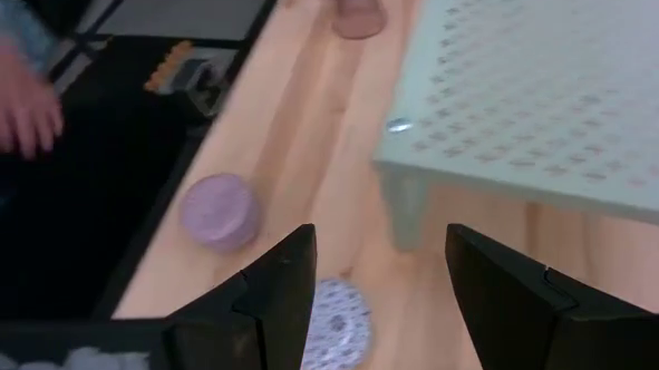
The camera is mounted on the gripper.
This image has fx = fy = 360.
Question: From the wrist camera, does the round lavender cup show up left or right of the gripper?
Answer: left

Question: Work out how far the round lavender cup is from the camera's viewpoint. [centimetres]
Answer: approx. 29.0 centimetres

